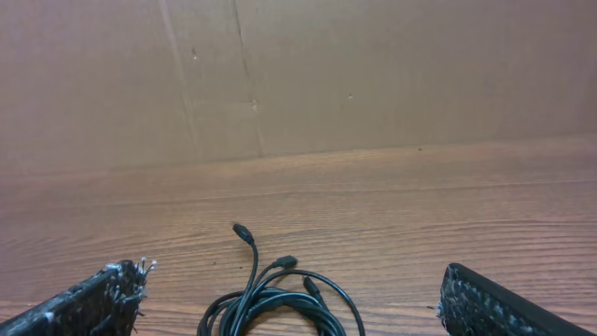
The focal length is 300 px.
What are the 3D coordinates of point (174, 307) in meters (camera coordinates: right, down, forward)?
(-0.130, 0.151, 0.322)

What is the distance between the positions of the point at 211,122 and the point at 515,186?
0.548m

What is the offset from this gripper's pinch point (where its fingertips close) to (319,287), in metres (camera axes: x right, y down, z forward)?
(0.025, 0.093, 0.224)

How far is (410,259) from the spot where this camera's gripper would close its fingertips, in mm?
281

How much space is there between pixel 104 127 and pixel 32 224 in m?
0.240

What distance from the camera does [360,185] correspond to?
0.493m

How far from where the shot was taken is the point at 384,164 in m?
0.546

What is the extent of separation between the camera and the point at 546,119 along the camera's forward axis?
552 millimetres

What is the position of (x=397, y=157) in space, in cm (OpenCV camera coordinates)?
(19.0, -1.7, 56.6)

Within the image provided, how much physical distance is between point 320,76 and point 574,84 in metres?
0.443

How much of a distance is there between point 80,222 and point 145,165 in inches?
8.46

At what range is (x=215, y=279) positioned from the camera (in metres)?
0.351

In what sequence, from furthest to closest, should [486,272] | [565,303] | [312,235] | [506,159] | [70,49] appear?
[70,49] → [506,159] → [312,235] → [486,272] → [565,303]

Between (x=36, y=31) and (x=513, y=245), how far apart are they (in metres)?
0.882

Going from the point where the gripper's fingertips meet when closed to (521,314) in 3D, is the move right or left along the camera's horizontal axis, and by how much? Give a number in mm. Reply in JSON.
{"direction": "right", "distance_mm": 49}

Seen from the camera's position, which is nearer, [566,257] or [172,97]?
[566,257]

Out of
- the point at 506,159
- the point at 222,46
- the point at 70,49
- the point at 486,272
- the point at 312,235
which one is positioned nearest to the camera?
the point at 486,272

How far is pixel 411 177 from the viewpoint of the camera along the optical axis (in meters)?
0.492

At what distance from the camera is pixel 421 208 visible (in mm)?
417

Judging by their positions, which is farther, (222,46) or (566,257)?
(222,46)

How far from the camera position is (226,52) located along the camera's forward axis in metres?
0.575

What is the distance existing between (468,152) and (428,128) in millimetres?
85

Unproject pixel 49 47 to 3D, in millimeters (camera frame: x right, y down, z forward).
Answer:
(-502, -243, 611)

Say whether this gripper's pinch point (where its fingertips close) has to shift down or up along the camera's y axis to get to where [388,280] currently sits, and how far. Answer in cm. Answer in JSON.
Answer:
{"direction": "down", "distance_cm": 8.4}

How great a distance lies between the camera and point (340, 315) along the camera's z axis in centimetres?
28.7

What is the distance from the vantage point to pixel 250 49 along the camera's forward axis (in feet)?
1.861

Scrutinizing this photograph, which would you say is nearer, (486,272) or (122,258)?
(486,272)
